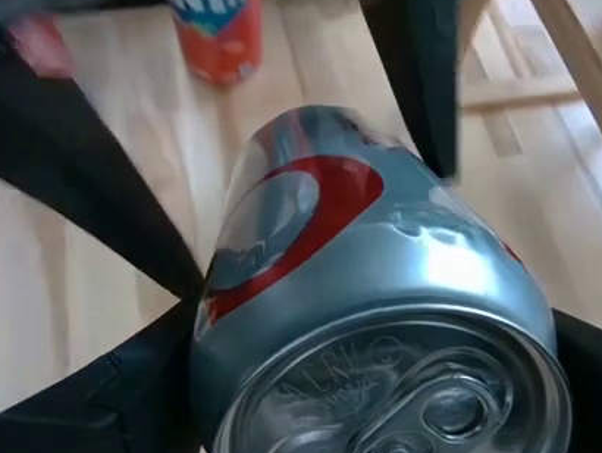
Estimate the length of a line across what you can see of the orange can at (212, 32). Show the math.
Actual span ≈ 6.2 cm
Edge pixels: (176, 32), (262, 32)
Apparent span = 262 − 176 = 86 px
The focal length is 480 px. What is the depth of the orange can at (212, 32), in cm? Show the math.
Depth = focal length × actual span ÷ apparent span = 480 × 6.2 ÷ 86 = 34.6 cm
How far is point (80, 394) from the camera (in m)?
0.063
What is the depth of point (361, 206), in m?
0.082
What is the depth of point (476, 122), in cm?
39.8
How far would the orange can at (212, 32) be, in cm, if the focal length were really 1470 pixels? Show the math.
Depth = focal length × actual span ÷ apparent span = 1470 × 6.2 ÷ 86 = 106.0 cm
